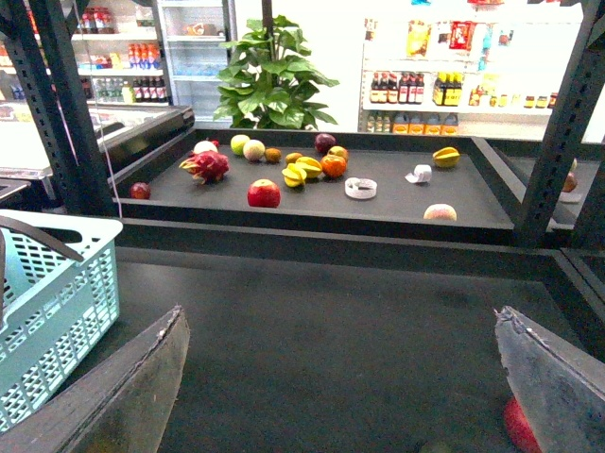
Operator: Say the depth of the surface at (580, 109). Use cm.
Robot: 64.7 cm.
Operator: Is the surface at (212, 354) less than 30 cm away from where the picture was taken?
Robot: No.
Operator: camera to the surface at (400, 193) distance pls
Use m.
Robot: 1.164 m.
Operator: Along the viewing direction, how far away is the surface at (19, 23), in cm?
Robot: 72.4 cm.
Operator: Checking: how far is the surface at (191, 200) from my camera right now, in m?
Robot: 1.127 m.
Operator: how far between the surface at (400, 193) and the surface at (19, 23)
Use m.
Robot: 0.999 m.
